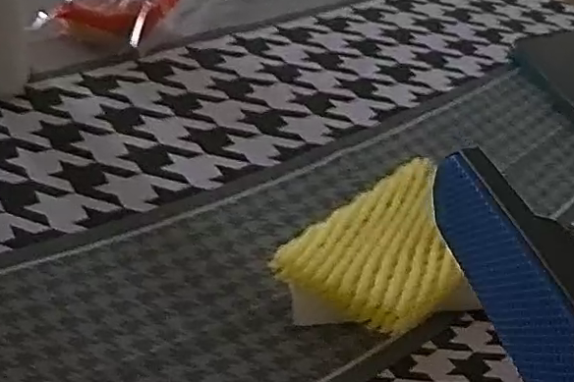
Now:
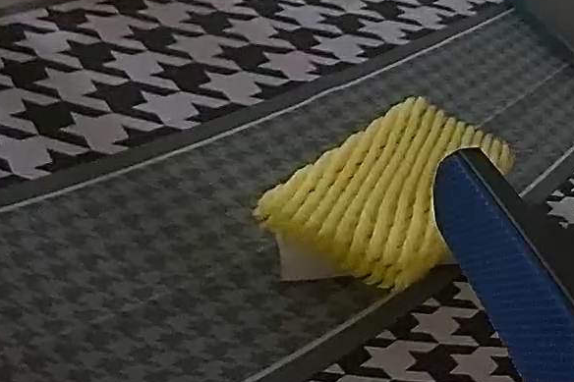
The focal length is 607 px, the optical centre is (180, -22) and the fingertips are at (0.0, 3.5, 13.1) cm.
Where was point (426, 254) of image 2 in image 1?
[422, 302]
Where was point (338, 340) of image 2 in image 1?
[343, 378]
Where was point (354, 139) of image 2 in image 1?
[362, 198]
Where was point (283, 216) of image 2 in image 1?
[295, 268]
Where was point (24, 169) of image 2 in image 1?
[61, 224]
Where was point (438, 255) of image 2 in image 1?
[435, 302]
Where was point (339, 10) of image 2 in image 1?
[354, 74]
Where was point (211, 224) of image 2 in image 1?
[231, 275]
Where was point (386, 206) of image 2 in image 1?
[388, 260]
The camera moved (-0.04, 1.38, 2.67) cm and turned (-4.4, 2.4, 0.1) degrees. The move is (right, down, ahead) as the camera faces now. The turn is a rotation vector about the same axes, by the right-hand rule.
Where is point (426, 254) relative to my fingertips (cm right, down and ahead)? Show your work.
In image 1: (422, 302)
Lens distortion: too large to triangulate
Depth by eye ≈ 17.9 cm
Right of the camera ≈ 8.4 cm
Down from the camera ≈ 9.4 cm
From the fingertips = (right, down, depth) − fingertips = (8.4, 9.4, 17.9) − (0.0, 3.5, 13.1) = (8.4, 5.9, 4.8) cm
Between the fingers? no
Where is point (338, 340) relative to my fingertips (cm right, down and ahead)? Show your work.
In image 1: (343, 378)
Lens distortion: too large to triangulate
Depth by eye ≈ 18.3 cm
Right of the camera ≈ 5.6 cm
Down from the camera ≈ 12.9 cm
From the fingertips = (right, down, depth) − fingertips = (5.6, 12.9, 18.3) − (0.0, 3.5, 13.1) = (5.6, 9.4, 5.2) cm
Between the fingers? no
